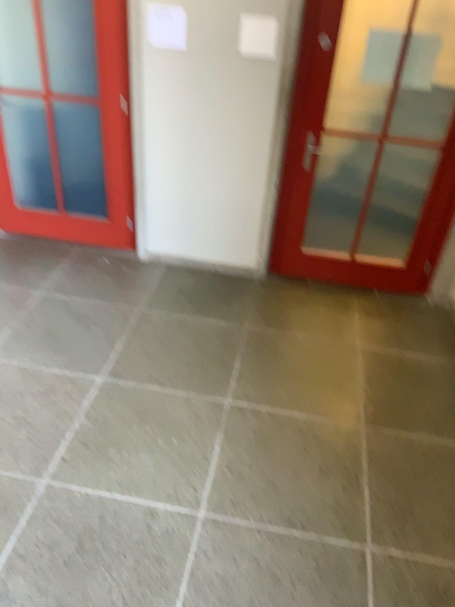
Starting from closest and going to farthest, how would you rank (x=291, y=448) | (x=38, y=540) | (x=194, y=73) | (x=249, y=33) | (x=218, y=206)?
(x=38, y=540) → (x=291, y=448) → (x=249, y=33) → (x=194, y=73) → (x=218, y=206)

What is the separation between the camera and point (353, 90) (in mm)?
3100

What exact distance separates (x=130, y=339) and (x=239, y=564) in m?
1.51

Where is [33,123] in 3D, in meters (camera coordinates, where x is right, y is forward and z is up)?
(-1.46, 3.81, 1.31)

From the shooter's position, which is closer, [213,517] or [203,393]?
[213,517]

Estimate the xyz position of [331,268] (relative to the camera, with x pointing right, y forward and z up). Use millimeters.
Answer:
(785, 3773, 216)

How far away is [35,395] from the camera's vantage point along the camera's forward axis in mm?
2693

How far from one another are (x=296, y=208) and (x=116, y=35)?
1.60 meters

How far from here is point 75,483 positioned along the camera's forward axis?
7.50 ft

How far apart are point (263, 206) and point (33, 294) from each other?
1.69 m

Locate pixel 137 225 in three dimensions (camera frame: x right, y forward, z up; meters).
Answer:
(-0.68, 3.84, 0.54)

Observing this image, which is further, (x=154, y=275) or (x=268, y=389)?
(x=154, y=275)

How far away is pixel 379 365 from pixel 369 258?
95 cm

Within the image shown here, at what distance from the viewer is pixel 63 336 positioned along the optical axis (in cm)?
310

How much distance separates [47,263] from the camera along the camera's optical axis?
3.78m

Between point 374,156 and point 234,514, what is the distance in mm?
2326

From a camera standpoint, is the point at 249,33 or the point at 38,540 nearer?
the point at 38,540

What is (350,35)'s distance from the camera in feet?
9.69

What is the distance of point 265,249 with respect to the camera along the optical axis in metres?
3.72

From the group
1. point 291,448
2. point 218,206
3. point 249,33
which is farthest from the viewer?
point 218,206

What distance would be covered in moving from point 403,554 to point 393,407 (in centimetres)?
84

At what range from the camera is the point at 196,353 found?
306 centimetres

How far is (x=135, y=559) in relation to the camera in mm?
2029
